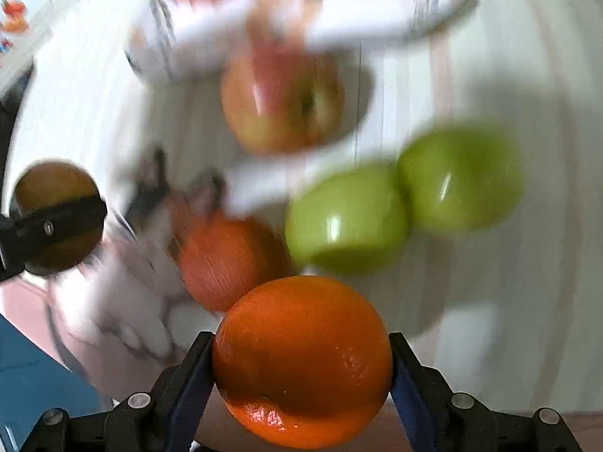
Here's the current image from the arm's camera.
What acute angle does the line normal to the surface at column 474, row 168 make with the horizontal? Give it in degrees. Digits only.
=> 85
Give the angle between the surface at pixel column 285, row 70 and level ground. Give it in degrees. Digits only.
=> 52
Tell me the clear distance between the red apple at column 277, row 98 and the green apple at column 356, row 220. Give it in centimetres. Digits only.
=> 2.7
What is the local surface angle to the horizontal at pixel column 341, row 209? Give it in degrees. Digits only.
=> 5
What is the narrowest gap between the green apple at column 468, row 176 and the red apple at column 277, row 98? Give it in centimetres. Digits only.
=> 4.1
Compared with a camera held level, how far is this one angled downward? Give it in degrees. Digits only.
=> 70
